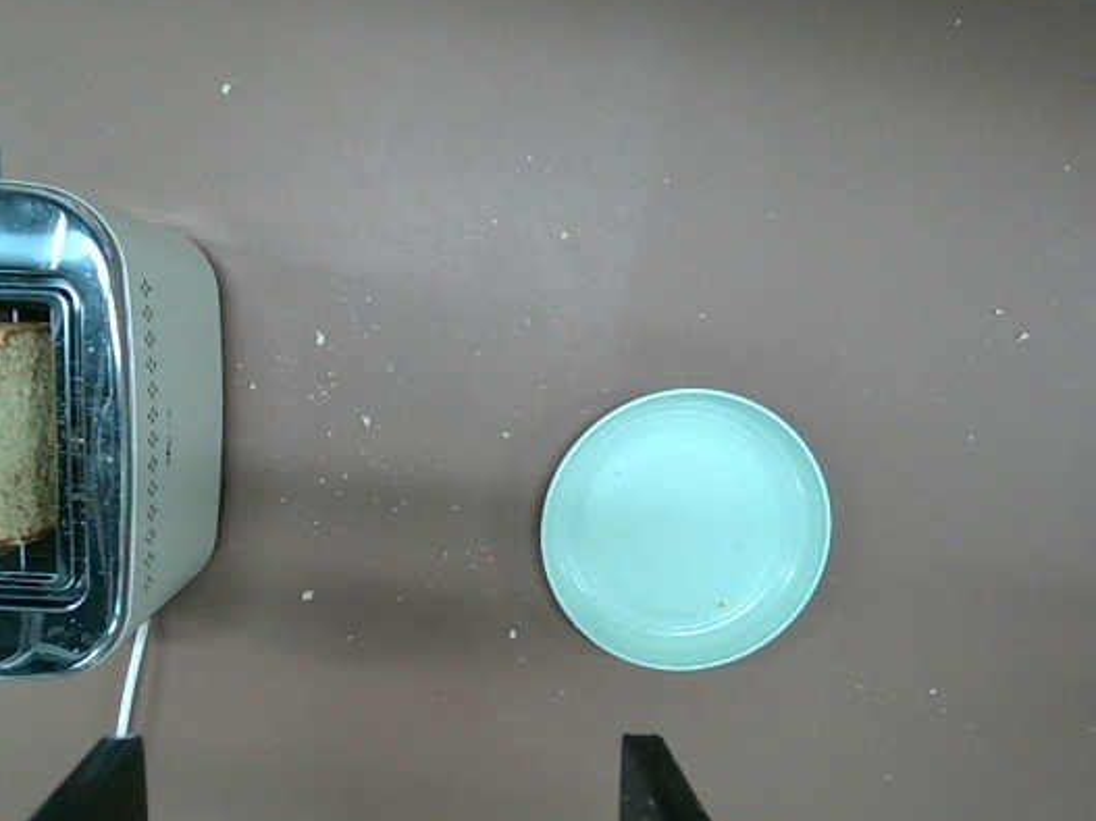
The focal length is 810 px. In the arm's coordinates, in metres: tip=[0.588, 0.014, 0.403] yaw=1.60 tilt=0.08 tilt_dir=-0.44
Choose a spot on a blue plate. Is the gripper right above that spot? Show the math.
Blue plate: at (687, 516)
Spot straight below the gripper: (444, 440)
Offset right in the picture ≈ 0.170 m
Offset up in the picture ≈ -0.057 m
Picture right, in the arm's axes = (cos(yaw), sin(yaw)) = (cos(1.60), sin(1.60)) = (-0.029, 1.000)
Picture up, in the arm's axes = (-sin(yaw), cos(yaw)) = (-1.000, -0.029)
Move = offset right × picture right + offset up × picture up = 0.170 × (-0.029, 1.000) + (-0.057) × (-1.000, -0.029) = (0.052, 0.172) m
Target = tip + move = (0.588, 0.014) + (0.052, 0.172) = (0.640, 0.186) m
Distance to move = √(0.052² + 0.172²) = 0.180 m
Lined up (within 0.02 m)? 0.180 ≥ 0.02, so no
